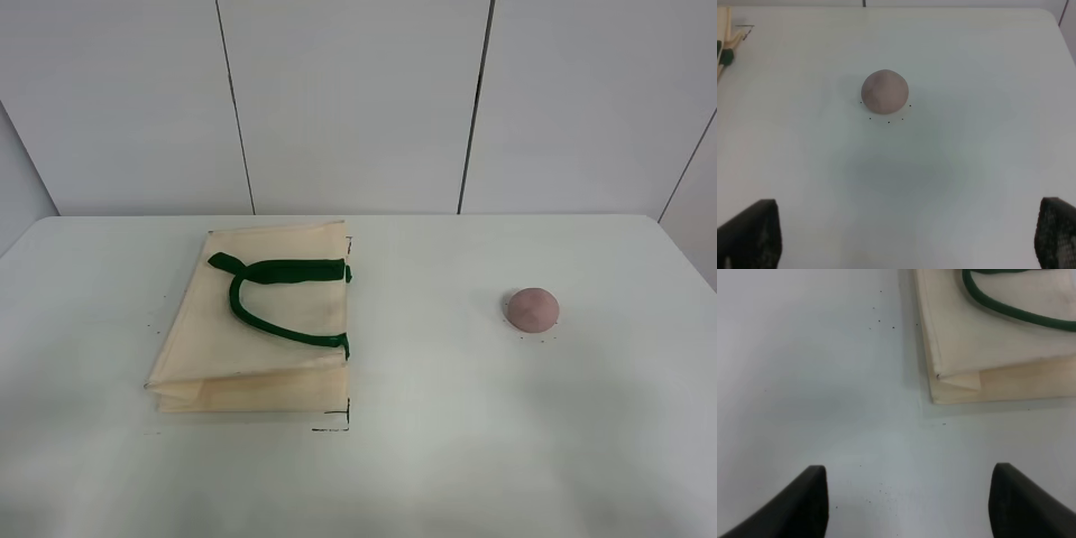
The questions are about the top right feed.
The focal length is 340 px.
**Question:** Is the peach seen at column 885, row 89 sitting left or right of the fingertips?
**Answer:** Left

